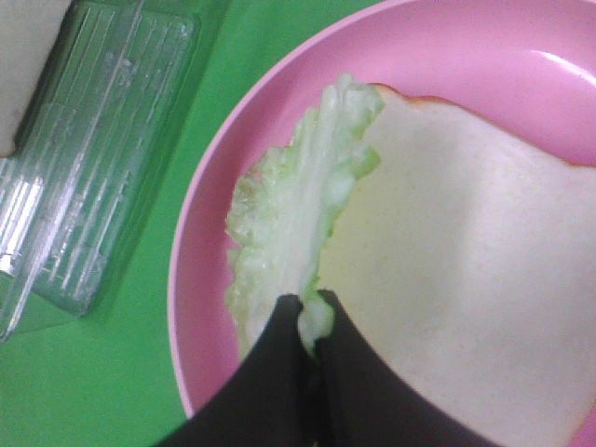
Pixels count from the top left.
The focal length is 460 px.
<question>Depth of the spot at 156,326 from the viewer (cm)?</question>
<answer>22.6</answer>
<question>What's the depth of the spot at 536,371 in this frame (cm)?</question>
<answer>13.9</answer>
<question>Depth reading at the spot at 447,167 (cm)?</question>
<answer>16.0</answer>
<question>Tell me which of the spot at 203,75 and the spot at 565,299 sits nearer to the lens.</question>
<answer>spot at 565,299</answer>
